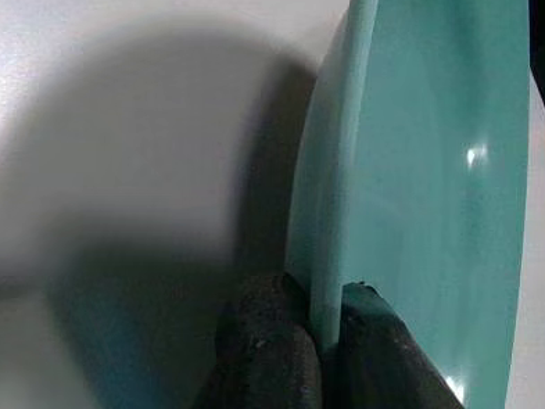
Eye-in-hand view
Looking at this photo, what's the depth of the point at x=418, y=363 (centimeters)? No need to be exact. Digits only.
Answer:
7
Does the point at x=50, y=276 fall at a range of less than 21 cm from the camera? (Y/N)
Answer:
Y.
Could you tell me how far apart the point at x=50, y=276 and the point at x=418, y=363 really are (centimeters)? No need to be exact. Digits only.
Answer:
7
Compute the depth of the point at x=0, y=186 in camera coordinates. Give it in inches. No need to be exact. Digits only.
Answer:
4
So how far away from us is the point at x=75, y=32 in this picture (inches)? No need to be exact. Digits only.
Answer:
5
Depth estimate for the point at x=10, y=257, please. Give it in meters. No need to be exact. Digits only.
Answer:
0.10
